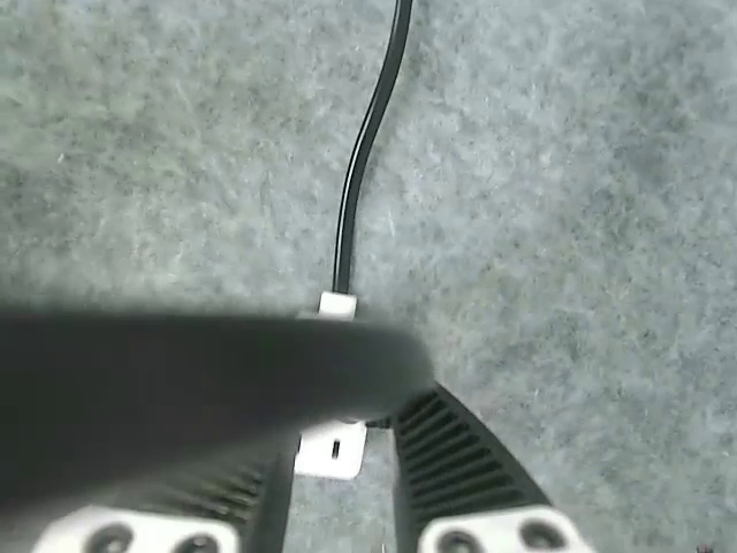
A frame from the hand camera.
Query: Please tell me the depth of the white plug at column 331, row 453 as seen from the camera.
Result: From where the picture was taken, the white plug at column 331, row 453 is about 17.4 cm away.
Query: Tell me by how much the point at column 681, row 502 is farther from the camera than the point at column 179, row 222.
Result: Depth-wise, the point at column 681, row 502 exceeds the point at column 179, row 222 by 2.7 cm.
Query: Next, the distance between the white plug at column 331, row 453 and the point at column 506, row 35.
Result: From the white plug at column 331, row 453 to the point at column 506, row 35 it is 15.0 cm.
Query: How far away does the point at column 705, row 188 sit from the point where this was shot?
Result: The distance from the camera to the point at column 705, row 188 comes out to 18.4 cm.
